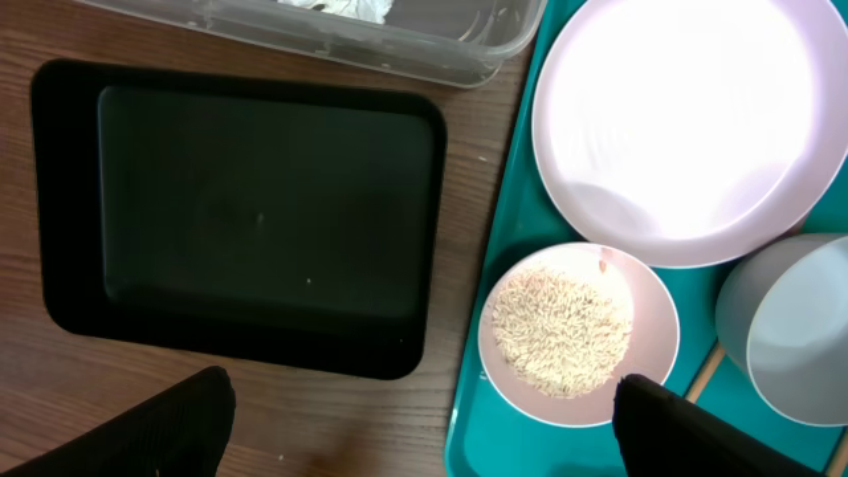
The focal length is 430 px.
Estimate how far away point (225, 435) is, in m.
0.09
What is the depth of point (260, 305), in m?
0.33
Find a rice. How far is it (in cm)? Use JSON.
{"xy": [563, 312], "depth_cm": 29.5}
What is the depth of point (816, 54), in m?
0.25
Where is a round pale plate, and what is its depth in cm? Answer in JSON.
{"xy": [584, 411], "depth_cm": 27.9}
